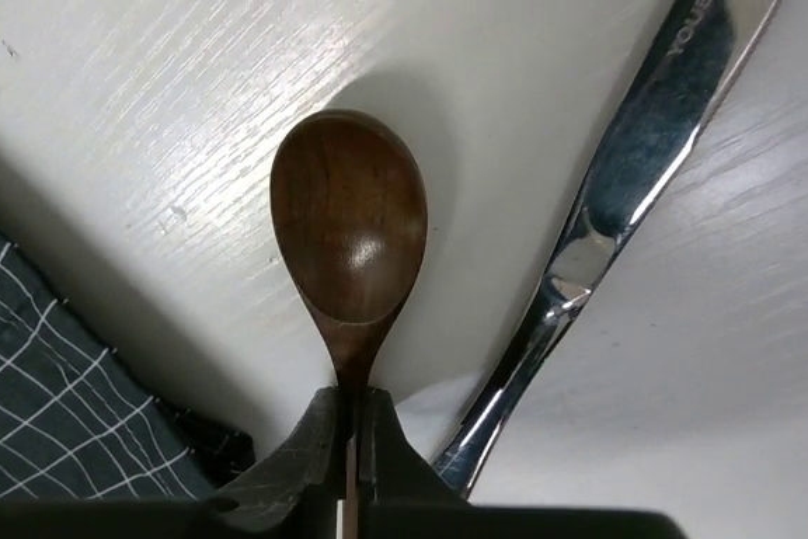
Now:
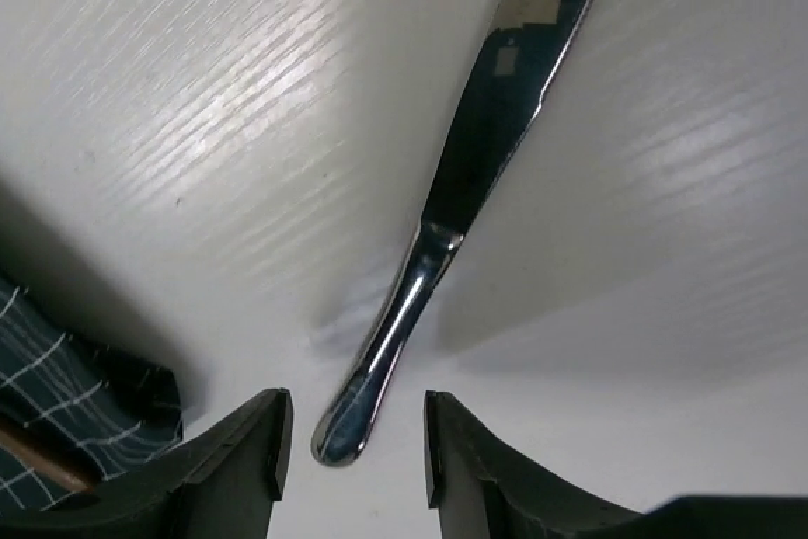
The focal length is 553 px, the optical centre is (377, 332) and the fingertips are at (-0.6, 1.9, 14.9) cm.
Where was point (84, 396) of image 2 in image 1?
[165, 465]
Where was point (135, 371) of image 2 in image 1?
[214, 436]
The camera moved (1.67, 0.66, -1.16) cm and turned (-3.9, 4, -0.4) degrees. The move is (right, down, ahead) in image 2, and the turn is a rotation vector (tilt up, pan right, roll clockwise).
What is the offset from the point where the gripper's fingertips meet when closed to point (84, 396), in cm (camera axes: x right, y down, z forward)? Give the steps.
In image 1: (165, 465)
Lens distortion: small
Without the rotation = (165, 465) rotated by (3.9, -4, 0.4) degrees = (122, 427)
Shift in x = 122 − 84 = 38 px
Pixels from centre = 122 − 377 = -255 px
Depth = (focal length × move right − pixels from centre × move ahead) ÷ shift = (553 × 1.67 − (-255) × (-1.16)) ÷ 38 = (923.51 − 295.8) ÷ 38 = 627.71 ÷ 38 = 16.5 cm
Right of the camera = (x − centre x) × depth ÷ focal length = (84 − 377) × 16.5 ÷ 553 = -8.7 cm
Down from the camera = (y − centre y) × depth ÷ focal length = (396 − 332) × 16.5 ÷ 553 = 1.9 cm
Offset = (right, down, depth) − fingertips = (-8.7, 1.9, 16.5) − (-0.6, 1.9, 14.9) = (-8.1, 0.0, 1.6) cm
Between the fingers? no
